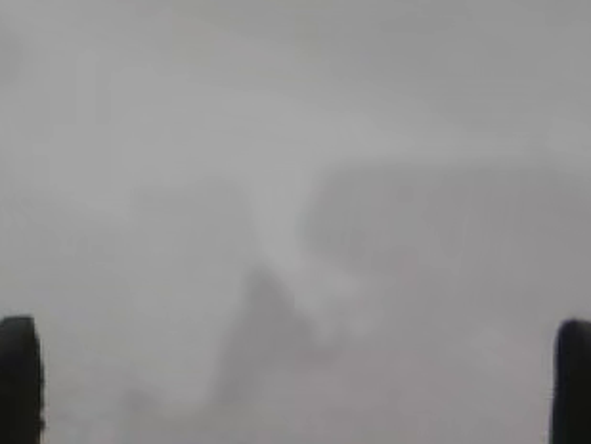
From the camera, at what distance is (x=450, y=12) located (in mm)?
290

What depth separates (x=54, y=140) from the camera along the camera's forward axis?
1.006 feet

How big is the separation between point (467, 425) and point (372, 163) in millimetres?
77

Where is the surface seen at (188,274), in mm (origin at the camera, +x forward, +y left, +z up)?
(293, 32, -15)

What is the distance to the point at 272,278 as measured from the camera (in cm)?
28.8

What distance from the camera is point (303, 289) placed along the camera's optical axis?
286 mm

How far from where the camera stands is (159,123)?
301 mm

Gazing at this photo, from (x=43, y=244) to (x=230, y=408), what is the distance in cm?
7.6

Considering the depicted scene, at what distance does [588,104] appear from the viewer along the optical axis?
279mm

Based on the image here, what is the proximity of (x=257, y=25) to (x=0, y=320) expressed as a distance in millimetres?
118

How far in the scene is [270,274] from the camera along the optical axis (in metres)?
0.288

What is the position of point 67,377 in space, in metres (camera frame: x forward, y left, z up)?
(0.294, 0.067, -0.045)

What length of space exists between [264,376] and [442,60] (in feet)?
0.347

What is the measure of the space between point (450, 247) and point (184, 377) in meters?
0.085

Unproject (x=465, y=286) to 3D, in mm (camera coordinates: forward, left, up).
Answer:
(278, -48, -18)

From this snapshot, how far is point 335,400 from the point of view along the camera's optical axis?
0.918 ft

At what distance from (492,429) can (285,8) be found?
13.7cm

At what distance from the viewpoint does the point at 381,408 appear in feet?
0.910
